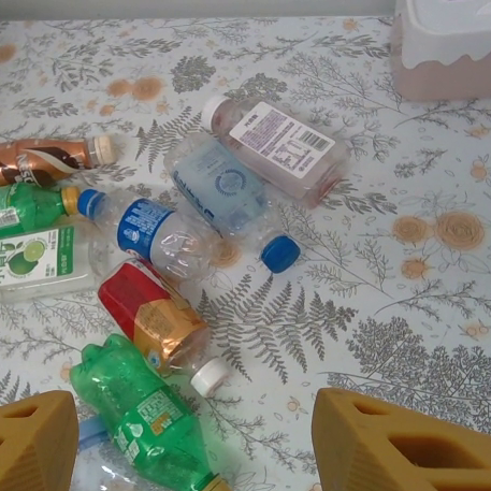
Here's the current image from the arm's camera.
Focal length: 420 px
### With sorted(objs, key=lambda o: -o.x), would the brown bottle at pixel (x=31, y=164) appear before or after a detection at the image's centre column?
After

### In pixel coordinates, is x of the brown bottle at pixel (x=31, y=164) minus x of the red-and-gold bottle at pixel (x=154, y=317) positive or negative?
Negative

### If you nudge a selection box from the red-and-gold bottle at pixel (x=154, y=317) to the pinkish bottle at pixel (x=277, y=140) on this image using arrow keys, do you press left or right?
Right

### Which direction, left or right from the camera's perspective, does the pinkish bottle at pixel (x=277, y=140) travel if someone pushes it directly away from the lime-labelled bottle at pixel (x=31, y=262)?
Right

### If the gripper moved sideways into the lime-labelled bottle at pixel (x=31, y=262), which side of the gripper, left or right, would lead into the contact, as the camera sees it?
Left

### In a right-to-left scan of the image, is the white-and-pink box at pixel (x=465, y=48) met after or before the midpoint?
Before

